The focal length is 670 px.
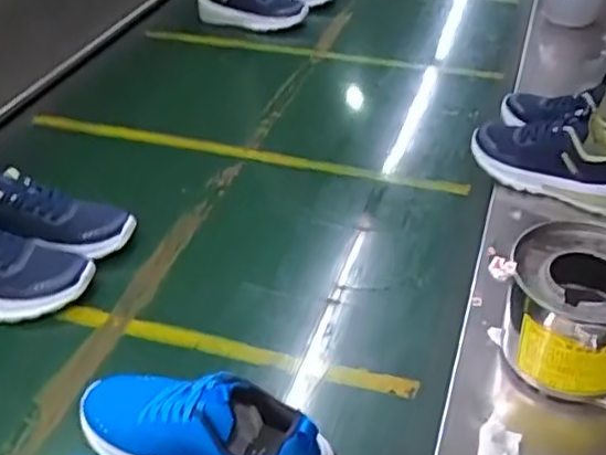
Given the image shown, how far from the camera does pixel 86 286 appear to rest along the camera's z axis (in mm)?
781

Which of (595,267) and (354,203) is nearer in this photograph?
(595,267)

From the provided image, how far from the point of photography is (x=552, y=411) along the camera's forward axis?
0.602 meters

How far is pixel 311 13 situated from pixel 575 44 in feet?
1.701

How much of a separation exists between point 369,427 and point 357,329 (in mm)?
124

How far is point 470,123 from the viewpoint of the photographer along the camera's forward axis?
1010 millimetres

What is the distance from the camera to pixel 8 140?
1035 mm

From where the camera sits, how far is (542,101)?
0.884m

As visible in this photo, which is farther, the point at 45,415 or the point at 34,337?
the point at 34,337

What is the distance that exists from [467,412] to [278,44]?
32.85 inches

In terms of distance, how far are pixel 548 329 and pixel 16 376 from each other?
532 mm

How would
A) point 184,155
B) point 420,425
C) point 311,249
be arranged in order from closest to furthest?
point 420,425 < point 311,249 < point 184,155

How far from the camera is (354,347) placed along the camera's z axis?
0.710m

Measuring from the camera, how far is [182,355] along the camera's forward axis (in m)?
0.726

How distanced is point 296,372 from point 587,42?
879 millimetres

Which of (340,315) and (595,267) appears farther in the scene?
(340,315)

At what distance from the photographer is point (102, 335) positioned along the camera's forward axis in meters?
0.753

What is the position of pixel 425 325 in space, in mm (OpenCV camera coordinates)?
(138, 110, 736)

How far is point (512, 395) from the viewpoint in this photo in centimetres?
61.3

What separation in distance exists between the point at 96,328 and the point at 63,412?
103 millimetres

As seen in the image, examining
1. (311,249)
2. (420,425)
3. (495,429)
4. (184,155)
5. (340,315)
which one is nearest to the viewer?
(495,429)

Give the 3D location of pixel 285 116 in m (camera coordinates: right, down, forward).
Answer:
(-0.026, -0.172, 1.052)

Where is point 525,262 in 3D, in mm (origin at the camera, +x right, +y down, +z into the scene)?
(211, 33, 610)
